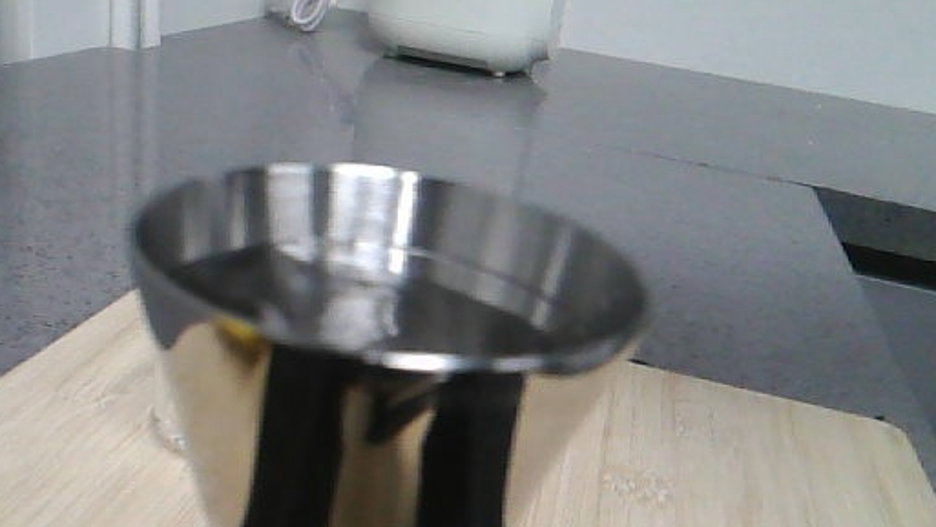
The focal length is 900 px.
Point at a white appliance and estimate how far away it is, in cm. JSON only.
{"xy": [475, 10], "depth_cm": 94.3}
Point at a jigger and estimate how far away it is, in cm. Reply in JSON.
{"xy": [358, 318], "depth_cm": 10.0}
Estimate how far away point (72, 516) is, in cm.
21.9
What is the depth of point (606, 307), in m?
0.086
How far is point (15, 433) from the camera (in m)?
0.245
